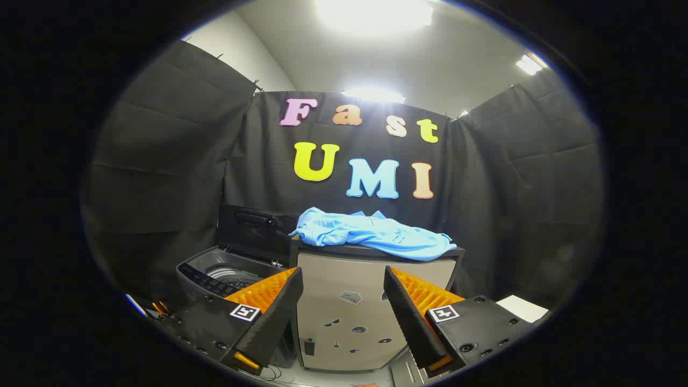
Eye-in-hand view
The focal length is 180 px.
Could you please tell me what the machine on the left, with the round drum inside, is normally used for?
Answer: Washing clothes
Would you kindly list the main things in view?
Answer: There is a washing machine, a pale cabinet with a light blue cloth item on top, colourful letters on a black curtain, ceiling lights and two gripper fingers.
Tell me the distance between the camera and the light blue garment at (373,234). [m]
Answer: 0.351
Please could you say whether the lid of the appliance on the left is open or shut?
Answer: Open
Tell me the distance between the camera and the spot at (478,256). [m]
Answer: 0.825
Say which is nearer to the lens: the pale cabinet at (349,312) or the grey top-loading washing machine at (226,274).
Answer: pale cabinet
